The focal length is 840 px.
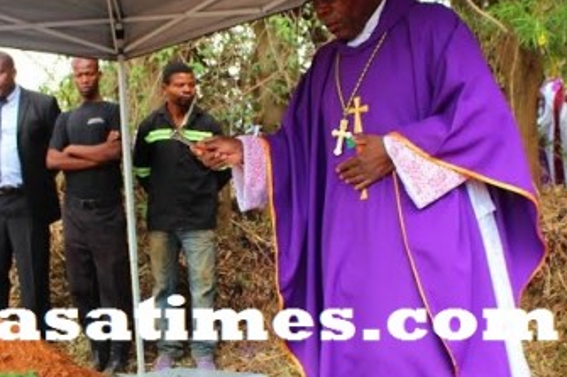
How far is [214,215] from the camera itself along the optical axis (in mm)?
5255

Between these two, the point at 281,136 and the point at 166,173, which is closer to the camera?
the point at 281,136

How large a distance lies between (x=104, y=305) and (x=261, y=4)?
86.4 inches

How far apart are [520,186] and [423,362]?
647 millimetres

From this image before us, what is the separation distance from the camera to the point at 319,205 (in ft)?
10.2

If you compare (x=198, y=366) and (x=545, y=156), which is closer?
(x=198, y=366)

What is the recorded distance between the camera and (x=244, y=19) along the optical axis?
4.59 meters

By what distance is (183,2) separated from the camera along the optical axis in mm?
4459

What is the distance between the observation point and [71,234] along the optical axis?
5.36m

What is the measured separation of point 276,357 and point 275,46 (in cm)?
250

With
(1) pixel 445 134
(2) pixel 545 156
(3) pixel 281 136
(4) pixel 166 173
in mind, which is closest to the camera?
(1) pixel 445 134

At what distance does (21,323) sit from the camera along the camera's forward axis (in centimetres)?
424

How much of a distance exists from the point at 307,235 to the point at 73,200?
2.60 meters

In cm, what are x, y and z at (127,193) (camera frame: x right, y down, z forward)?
(-86, 3, 462)

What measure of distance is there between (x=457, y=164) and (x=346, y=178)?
0.37 meters

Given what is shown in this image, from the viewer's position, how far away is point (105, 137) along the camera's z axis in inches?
208

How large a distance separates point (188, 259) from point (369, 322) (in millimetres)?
2684

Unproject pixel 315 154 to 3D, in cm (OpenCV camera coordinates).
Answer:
(12, -12, 313)

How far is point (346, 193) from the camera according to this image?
9.60 ft

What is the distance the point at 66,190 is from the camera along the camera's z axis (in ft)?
17.5

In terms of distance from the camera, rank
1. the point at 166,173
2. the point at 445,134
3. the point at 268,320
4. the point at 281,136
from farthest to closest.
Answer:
the point at 268,320
the point at 166,173
the point at 281,136
the point at 445,134

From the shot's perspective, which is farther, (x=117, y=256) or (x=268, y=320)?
(x=268, y=320)

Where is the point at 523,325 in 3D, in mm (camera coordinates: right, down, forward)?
(835, 477, 2938)
